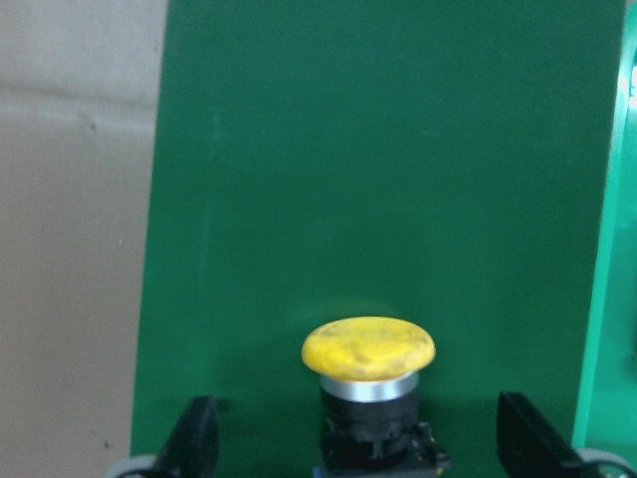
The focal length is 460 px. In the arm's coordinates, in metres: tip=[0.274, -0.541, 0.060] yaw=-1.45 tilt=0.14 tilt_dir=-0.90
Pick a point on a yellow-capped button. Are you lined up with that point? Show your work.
Yellow-capped button: at (356, 349)
Where the gripper would land: (355, 408)
Error right in the picture ≈ -0.005 m
Error up in the picture ≈ 0.029 m
Picture right, in the arm's axes = (cos(yaw), sin(yaw)) = (cos(-1.45), sin(-1.45)) = (0.121, -0.993)
Picture up, in the arm's axes = (-sin(yaw), cos(yaw)) = (0.993, 0.121)
Move = error right × picture right + error up × picture up = -0.005 × (0.121, -0.993) + 0.029 × (0.993, 0.121) = (0.028, 0.008) m
Target = tip + move = (0.274, -0.541) + (0.028, 0.008) = (0.302, -0.533) m
Length of the move = √(0.028² + 0.008²) = 0.029 m
Lined up (within 0.02 m)? 0.029 ≥ 0.02, so no
